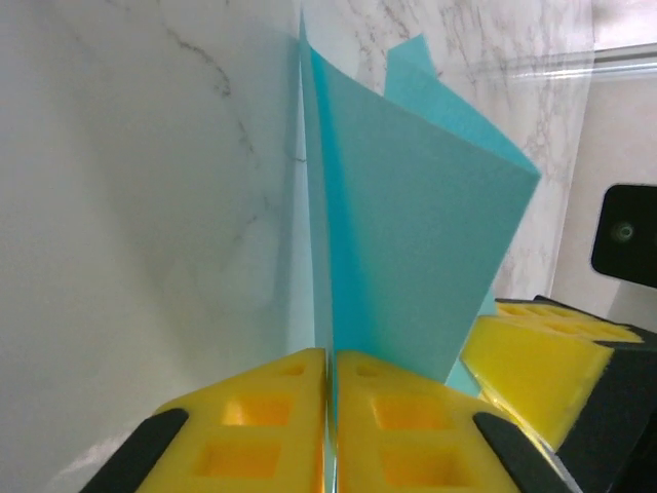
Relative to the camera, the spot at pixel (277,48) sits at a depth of 103 millimetres.
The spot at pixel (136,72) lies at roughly 75 millimetres from the camera.
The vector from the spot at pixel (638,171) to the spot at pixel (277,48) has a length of 749 millimetres.
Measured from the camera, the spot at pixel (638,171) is 643 millimetres away.
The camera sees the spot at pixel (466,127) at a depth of 106 millimetres.
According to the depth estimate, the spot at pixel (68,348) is 73 millimetres from the camera.
